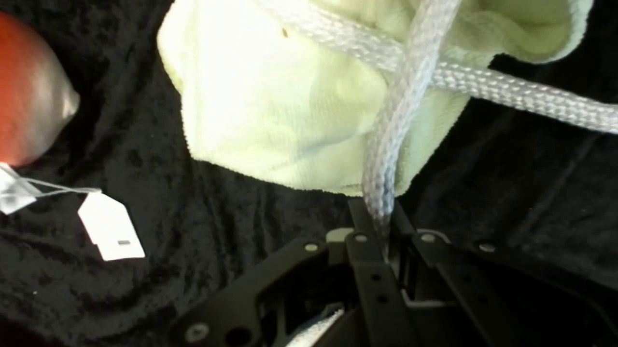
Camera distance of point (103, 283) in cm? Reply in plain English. Point (103, 283) has a depth from the camera of 25.7 centimeters.
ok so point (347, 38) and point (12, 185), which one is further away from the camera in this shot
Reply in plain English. Looking at point (347, 38) and point (12, 185), the one further back is point (12, 185).
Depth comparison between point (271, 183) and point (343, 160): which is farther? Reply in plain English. Between point (343, 160) and point (271, 183), the one that lies farther from the camera is point (271, 183).
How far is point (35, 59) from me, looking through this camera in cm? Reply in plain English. The camera depth at point (35, 59) is 17.5 centimeters.
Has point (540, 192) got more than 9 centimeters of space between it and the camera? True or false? True.
